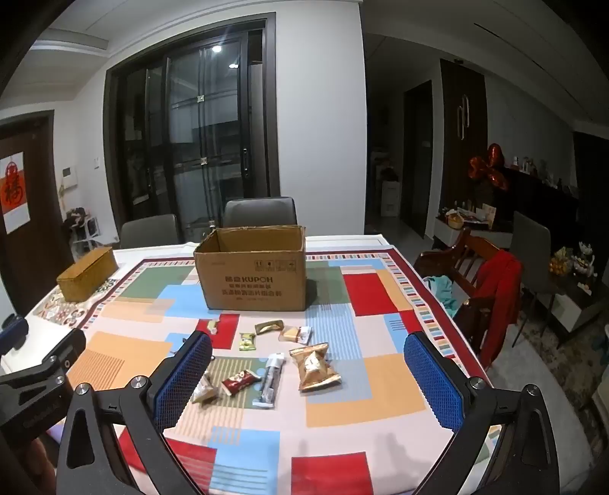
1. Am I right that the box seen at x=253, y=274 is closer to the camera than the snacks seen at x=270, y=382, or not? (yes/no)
No
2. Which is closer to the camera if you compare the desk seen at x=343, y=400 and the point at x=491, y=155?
That would be the desk seen at x=343, y=400.
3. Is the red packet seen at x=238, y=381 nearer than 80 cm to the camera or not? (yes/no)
Yes
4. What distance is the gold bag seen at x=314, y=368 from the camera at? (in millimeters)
About 336 mm.
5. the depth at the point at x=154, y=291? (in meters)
0.59 m.
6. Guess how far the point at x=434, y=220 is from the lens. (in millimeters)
Depth: 2438 mm.
